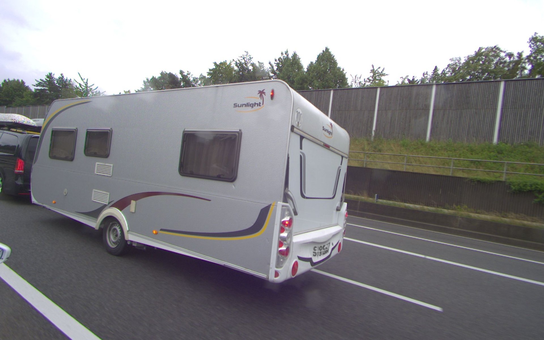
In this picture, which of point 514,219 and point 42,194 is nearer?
point 42,194

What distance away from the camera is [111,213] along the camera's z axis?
430 cm

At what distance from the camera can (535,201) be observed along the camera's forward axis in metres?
13.3

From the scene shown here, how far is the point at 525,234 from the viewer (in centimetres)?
1275

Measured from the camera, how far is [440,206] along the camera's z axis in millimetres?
15531

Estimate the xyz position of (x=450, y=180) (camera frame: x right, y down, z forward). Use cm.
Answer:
(976, 17, 1541)

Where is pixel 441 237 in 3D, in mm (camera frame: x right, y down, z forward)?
(7339, 2495, 12196)

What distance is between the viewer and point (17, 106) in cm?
6689

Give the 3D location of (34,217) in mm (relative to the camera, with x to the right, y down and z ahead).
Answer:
(-5156, 833, 6026)

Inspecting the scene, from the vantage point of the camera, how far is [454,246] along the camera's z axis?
10035 mm

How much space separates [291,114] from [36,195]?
648 centimetres

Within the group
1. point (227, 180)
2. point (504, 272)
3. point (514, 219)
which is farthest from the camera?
point (514, 219)

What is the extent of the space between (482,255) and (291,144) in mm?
9344

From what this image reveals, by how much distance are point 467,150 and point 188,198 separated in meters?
20.4

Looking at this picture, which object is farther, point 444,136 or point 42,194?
point 444,136

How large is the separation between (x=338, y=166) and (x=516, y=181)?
16165 mm

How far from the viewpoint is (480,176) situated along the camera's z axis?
1546 centimetres

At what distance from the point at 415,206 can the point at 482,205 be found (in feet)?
10.2

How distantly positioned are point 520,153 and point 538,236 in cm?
643

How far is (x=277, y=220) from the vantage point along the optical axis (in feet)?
9.45

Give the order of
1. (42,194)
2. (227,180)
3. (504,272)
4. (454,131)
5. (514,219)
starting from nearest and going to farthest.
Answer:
(227,180), (42,194), (504,272), (514,219), (454,131)

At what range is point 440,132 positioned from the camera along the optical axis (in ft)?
67.5

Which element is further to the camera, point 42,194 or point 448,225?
point 448,225
